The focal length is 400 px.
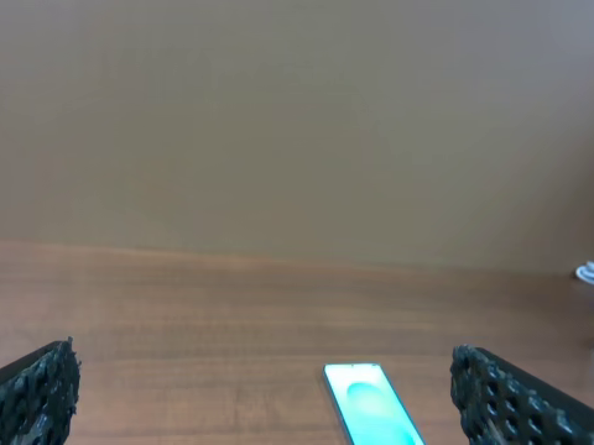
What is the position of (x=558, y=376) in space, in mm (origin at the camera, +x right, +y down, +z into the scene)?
(331, 196, 524)

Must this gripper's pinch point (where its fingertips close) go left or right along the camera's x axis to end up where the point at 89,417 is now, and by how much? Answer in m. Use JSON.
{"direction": "left", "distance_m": 0.172}

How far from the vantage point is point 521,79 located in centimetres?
64.7

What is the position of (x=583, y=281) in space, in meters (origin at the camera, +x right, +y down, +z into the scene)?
(0.581, 0.120, 0.844)

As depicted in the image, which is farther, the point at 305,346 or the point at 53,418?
the point at 305,346

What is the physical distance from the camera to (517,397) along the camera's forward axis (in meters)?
0.08

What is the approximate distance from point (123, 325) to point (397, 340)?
13.46 inches

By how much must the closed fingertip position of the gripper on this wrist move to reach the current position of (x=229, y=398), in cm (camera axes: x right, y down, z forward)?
(-5.9, 13.7, 28.9)

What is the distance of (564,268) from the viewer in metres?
0.84

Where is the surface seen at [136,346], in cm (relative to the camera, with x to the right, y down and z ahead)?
(-17.4, 13.4, 42.2)

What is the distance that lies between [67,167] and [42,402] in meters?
0.55

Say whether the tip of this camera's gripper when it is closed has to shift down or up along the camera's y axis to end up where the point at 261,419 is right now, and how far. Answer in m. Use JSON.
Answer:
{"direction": "down", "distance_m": 0.149}

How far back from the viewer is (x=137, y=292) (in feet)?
1.69

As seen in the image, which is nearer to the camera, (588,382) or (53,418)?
(53,418)

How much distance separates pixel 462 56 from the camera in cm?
60.9

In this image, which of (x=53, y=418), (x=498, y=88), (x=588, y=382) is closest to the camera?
(x=53, y=418)

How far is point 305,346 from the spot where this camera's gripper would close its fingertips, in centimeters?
40.3

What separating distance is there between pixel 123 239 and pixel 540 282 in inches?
30.11

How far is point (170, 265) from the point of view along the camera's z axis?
1.951 ft

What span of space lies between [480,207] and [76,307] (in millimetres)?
660

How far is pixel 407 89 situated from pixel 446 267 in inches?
13.58

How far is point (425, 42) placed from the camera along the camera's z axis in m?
0.59

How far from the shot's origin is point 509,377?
8.1cm

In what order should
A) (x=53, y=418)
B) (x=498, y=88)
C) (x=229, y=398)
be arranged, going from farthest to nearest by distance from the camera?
(x=498, y=88), (x=229, y=398), (x=53, y=418)

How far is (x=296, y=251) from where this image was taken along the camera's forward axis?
0.68m

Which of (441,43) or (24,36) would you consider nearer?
(24,36)

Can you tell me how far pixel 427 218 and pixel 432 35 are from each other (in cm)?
29.4
